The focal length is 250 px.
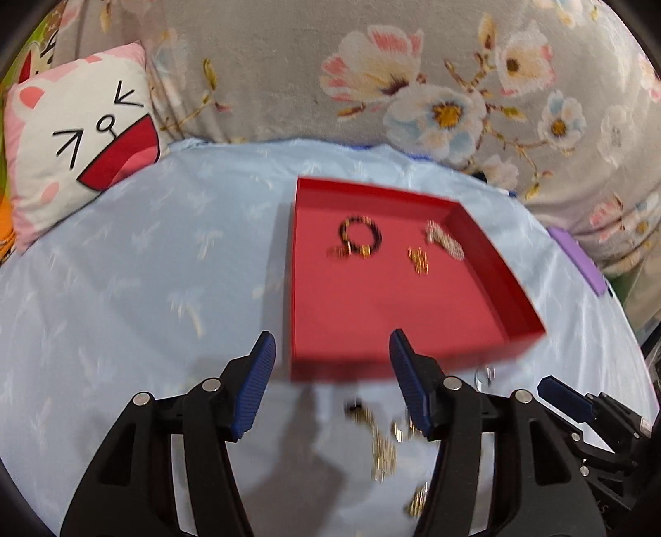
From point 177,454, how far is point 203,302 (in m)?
0.13

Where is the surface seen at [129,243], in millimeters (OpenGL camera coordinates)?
(-244, 30, -236)

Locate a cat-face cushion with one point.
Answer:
(79,136)

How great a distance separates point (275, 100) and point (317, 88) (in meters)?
0.09

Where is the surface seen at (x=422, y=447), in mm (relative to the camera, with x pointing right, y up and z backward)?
(68, -132, -145)

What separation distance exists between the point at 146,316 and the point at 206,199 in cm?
19.2

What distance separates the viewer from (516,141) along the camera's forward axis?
0.42m

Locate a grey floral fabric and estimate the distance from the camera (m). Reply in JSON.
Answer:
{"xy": [289, 82], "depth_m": 0.381}

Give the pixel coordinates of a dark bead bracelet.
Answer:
(360,234)

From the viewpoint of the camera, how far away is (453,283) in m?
0.28

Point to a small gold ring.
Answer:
[337, 251]

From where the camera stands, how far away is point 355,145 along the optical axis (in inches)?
19.64

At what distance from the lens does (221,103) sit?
0.40 metres

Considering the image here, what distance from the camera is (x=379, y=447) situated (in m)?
0.14

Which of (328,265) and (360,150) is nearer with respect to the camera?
(328,265)

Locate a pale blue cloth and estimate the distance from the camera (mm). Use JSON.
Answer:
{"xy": [145, 268], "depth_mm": 217}

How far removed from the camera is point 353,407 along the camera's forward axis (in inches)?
6.45

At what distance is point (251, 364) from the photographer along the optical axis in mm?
86

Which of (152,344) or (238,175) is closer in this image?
(152,344)

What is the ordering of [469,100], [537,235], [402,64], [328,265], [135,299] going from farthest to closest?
1. [537,235]
2. [469,100]
3. [402,64]
4. [328,265]
5. [135,299]

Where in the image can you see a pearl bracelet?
[444,241]

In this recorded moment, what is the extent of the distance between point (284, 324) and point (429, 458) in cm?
16.0

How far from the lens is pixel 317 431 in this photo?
0.15 meters
